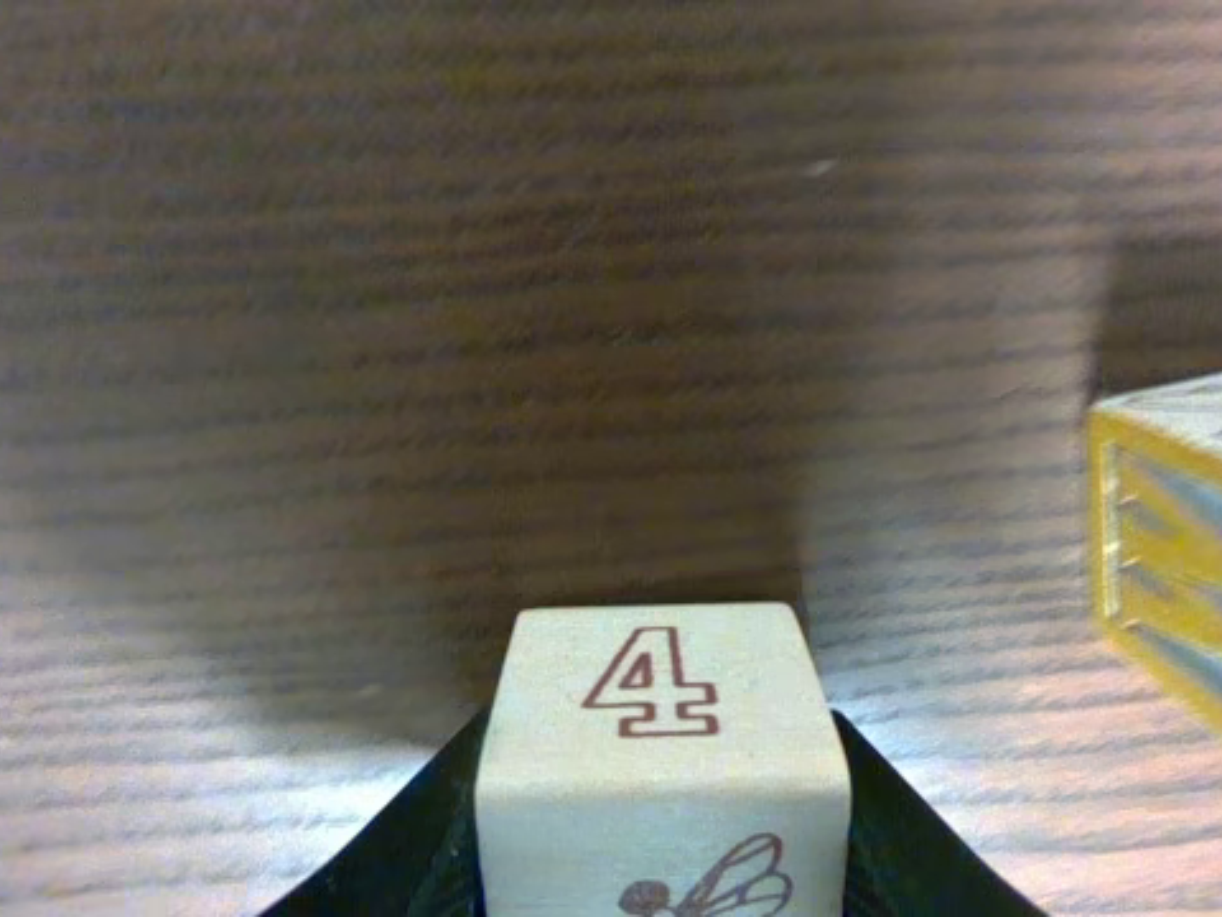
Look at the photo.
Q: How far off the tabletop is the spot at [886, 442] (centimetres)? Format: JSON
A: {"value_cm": 0.0}
